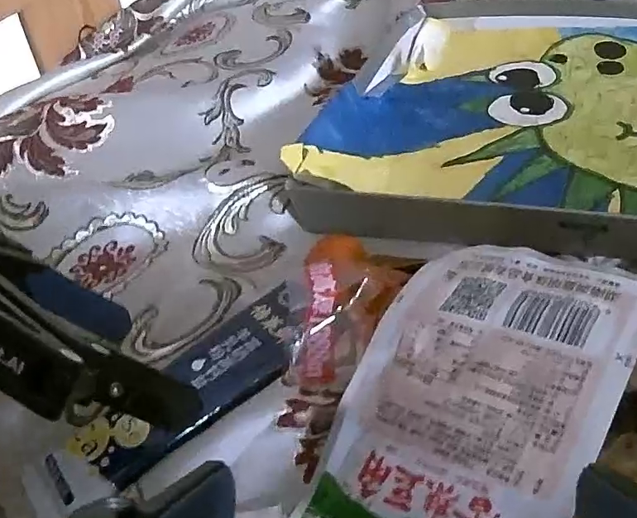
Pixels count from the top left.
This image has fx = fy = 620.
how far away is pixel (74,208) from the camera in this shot 36.4 centimeters
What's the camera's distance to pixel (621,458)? 17.5 centimeters
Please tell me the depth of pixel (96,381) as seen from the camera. 19.7 centimeters
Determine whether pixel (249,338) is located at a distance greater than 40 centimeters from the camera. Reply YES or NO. NO
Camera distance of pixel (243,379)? 26.4 centimeters
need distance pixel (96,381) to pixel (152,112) 29.4 centimeters
